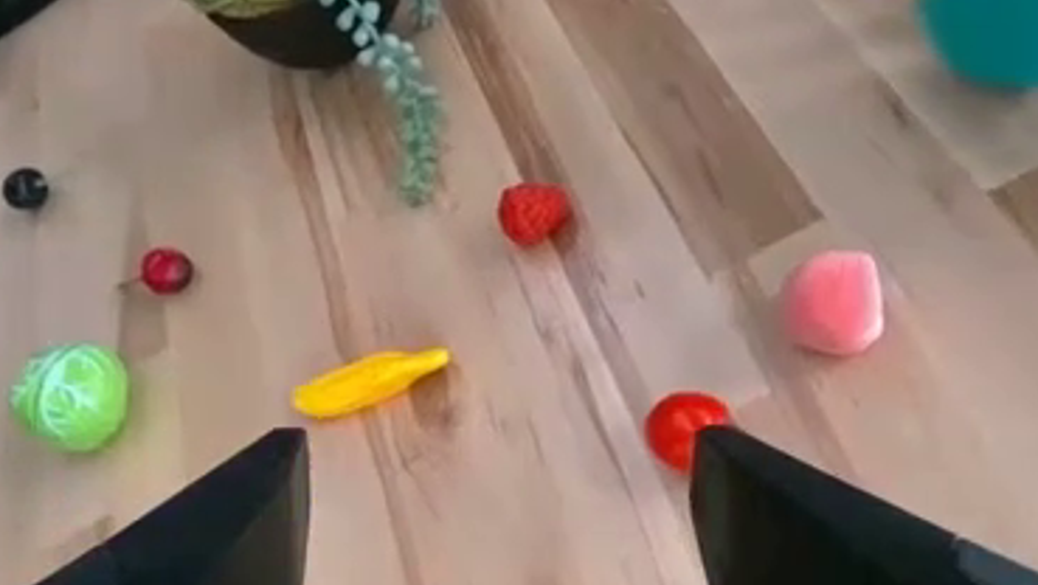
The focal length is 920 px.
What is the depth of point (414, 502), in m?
0.329
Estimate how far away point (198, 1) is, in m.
0.419
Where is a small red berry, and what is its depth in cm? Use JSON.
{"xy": [535, 203], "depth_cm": 34.6}
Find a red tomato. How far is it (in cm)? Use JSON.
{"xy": [673, 420], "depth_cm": 28.2}
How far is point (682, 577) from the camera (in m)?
0.276
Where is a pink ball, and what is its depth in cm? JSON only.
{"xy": [836, 282], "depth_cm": 26.7}
